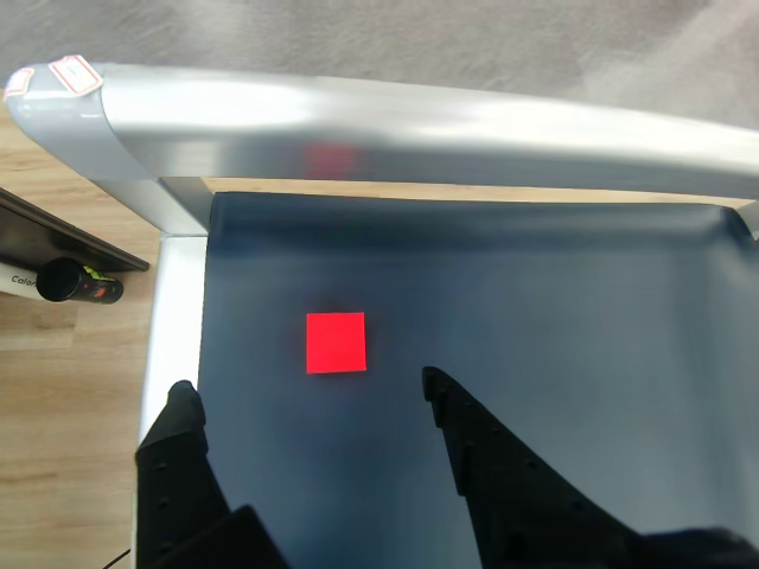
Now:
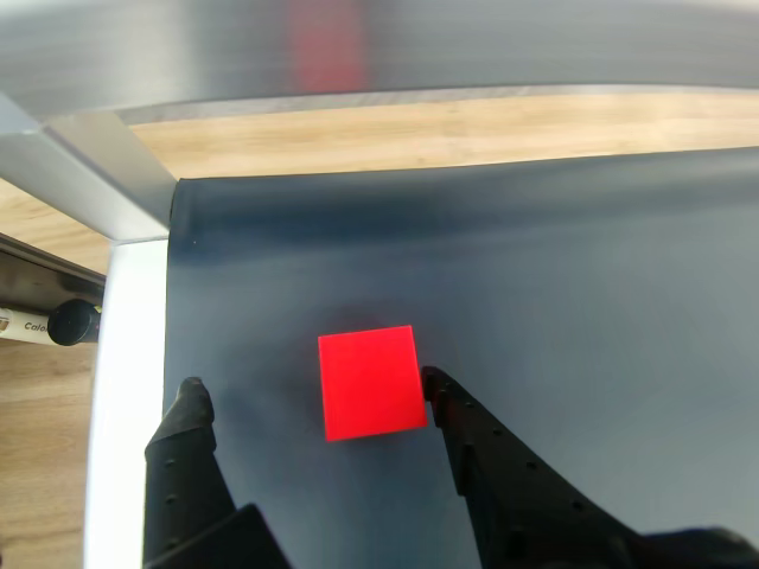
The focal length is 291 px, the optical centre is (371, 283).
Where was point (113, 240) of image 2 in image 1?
[164, 232]
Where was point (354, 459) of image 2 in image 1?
[325, 396]
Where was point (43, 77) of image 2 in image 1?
[170, 158]
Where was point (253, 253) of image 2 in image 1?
[267, 253]
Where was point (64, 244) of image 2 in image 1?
[52, 200]
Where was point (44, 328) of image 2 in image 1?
[31, 283]
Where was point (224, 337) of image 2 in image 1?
[244, 310]
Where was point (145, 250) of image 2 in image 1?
[188, 244]
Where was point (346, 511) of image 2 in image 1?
[317, 426]
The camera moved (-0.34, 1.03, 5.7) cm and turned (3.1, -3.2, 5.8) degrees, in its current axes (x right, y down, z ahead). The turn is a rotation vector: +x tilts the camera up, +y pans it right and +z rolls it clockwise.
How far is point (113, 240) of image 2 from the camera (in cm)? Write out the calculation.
Match in image 1: (164, 232)
Lens distortion: small
Without the rotation = (164, 232) rotated by (-3.1, 3.2, -5.8) degrees = (186, 269)
Shift in x = 186 − 113 = 73 px
Pixels from centre = 186 − 371 = -185 px
Depth = (focal length × move right − pixels from centre × move ahead) ÷ shift = (291 × (-0.34) − (-185) × 5.7) ÷ 73 = (-98.94 − (-1054.5)) ÷ 73 = 955.56 ÷ 73 = 13.1 cm
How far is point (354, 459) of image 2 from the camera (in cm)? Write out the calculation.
Match in image 1: (325, 396)
Lens distortion: small
Without the rotation = (325, 396) rotated by (-3.1, 3.2, -5.8) degrees = (353, 417)
Shift in y = 417 − 459 = -42 px
Pixels from centre = 417 − 283 = 134 px
Depth = (focal length × move down − pixels from centre × move ahead) ÷ shift = (291 × 1.03 − 134 × 5.7) ÷ (-42) = (299.73 − 763.8) ÷ (-42) = -464.07 ÷ (-42) = 11.0 cm
